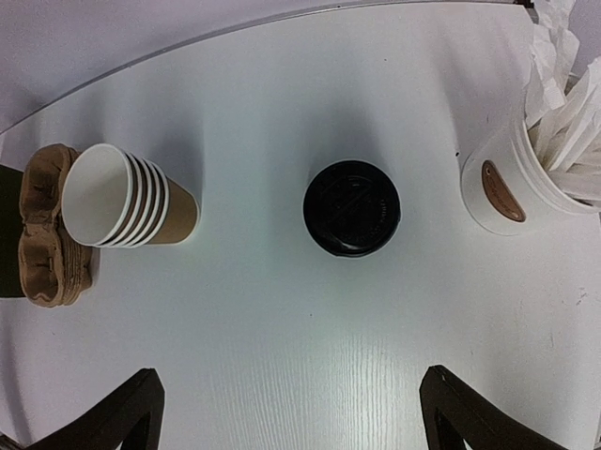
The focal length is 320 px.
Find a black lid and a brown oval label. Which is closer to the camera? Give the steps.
Black lid: pixel (351, 210), depth ≈ 28.6 cm
Brown oval label: pixel (500, 196), depth ≈ 22.4 cm
Comparison: 22.4 < 28.6
Closer to the camera: brown oval label
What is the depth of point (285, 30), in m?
0.39
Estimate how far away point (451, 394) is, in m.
0.07
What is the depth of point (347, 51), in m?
0.36
